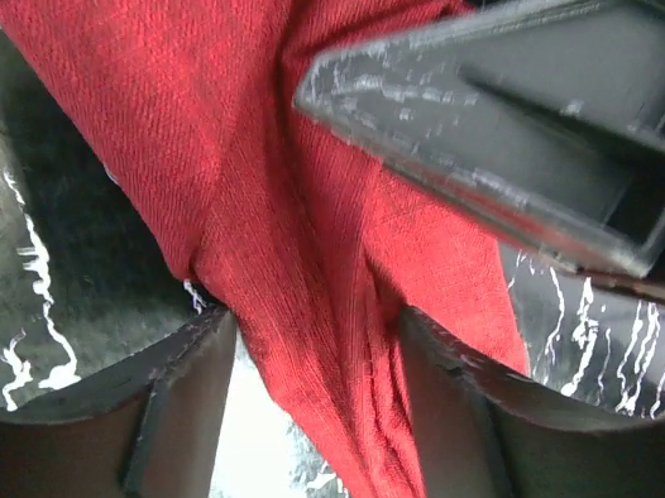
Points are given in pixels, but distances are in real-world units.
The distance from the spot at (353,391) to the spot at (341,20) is 10.7 cm.
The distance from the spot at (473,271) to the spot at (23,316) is 13.4 cm.
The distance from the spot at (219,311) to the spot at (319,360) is 3.9 cm.
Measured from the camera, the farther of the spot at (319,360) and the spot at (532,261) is the spot at (532,261).
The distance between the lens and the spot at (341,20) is 11.8 cm.
